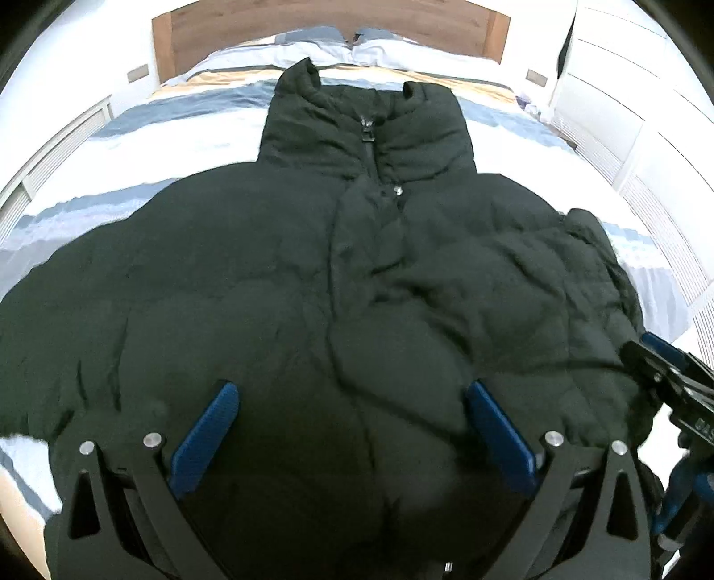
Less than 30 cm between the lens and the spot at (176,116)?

no

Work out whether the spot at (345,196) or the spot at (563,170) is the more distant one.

spot at (563,170)

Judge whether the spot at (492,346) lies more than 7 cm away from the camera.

yes

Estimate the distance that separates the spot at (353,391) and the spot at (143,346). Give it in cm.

13.3

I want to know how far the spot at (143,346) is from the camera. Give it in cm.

13.4

